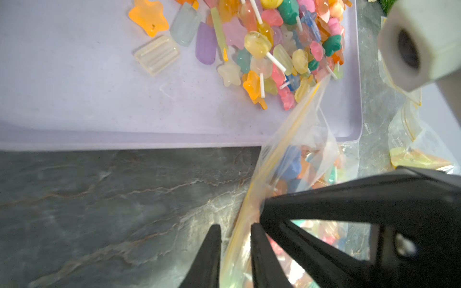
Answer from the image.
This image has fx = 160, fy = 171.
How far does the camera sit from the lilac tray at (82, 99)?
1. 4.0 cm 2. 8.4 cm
2
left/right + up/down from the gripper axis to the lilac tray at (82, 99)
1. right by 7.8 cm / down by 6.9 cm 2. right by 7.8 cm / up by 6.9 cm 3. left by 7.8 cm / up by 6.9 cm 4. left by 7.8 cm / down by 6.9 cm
3
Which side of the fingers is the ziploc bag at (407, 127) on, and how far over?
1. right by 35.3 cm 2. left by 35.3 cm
1
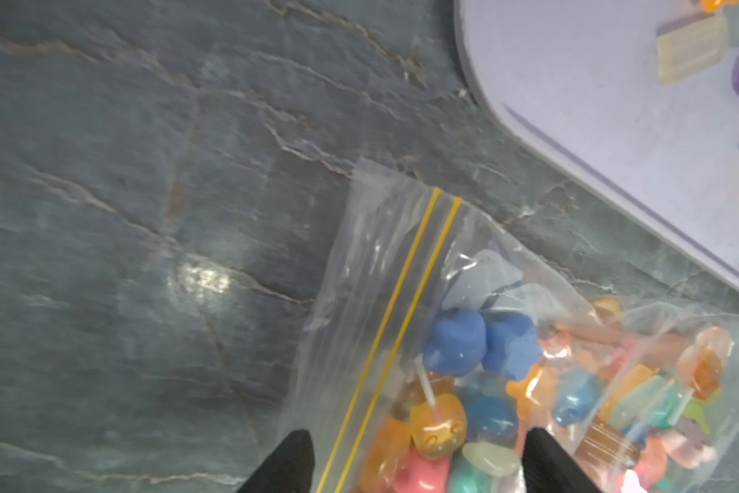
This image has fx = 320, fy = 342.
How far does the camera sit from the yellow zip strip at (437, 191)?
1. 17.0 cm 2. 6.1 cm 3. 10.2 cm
3
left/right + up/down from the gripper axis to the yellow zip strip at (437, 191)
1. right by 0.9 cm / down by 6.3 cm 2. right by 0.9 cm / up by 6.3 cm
2
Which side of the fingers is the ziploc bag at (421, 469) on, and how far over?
Right by 0.4 cm
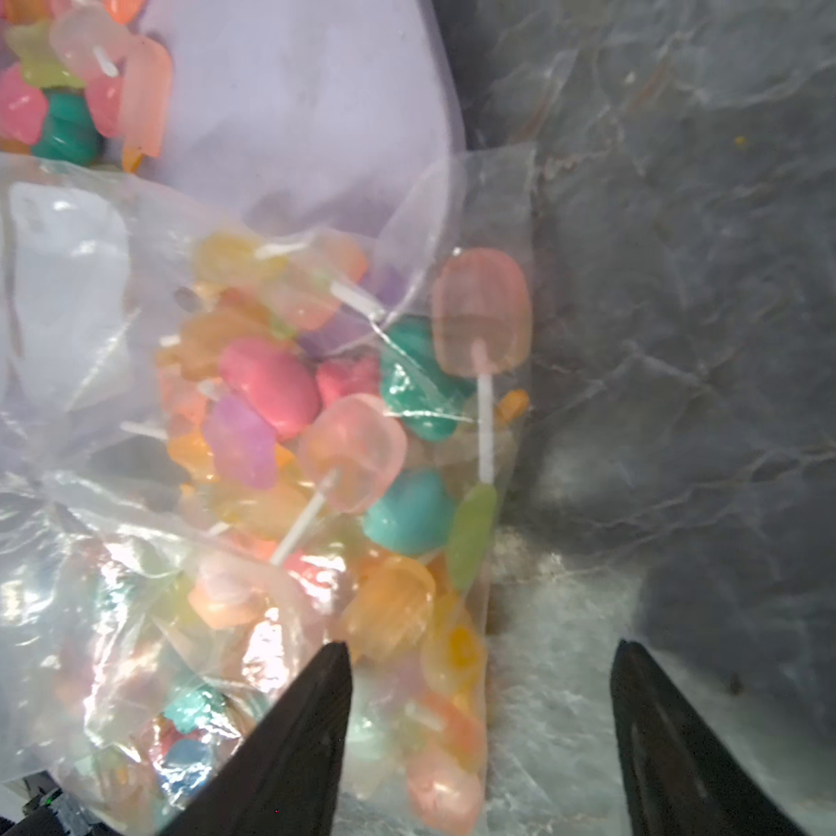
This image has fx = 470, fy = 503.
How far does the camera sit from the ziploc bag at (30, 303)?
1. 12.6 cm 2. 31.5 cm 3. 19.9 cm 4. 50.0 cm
1
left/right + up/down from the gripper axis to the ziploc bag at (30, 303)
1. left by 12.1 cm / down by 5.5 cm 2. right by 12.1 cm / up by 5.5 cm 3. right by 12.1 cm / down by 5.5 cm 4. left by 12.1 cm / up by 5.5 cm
4
